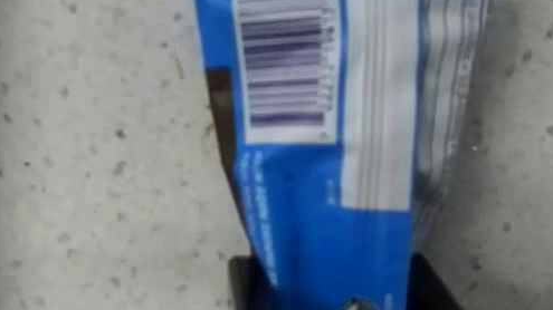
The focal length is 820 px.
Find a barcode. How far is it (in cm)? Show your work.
Position in the image: (286, 11)
Edge pixels: (241, 64), (337, 62)
Apparent size = √((337 − 241)² + (64 − 62)²) = 96 px
Physical size ≈ 1.7 cm
Distance from the camera = focal length × physical size / apparent size = 820 × 1.7 / 96 = 14.5 cm
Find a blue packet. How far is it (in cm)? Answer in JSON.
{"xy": [340, 54], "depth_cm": 13.8}
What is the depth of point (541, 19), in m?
0.16
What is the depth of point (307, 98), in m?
0.14
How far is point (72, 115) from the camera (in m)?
0.17
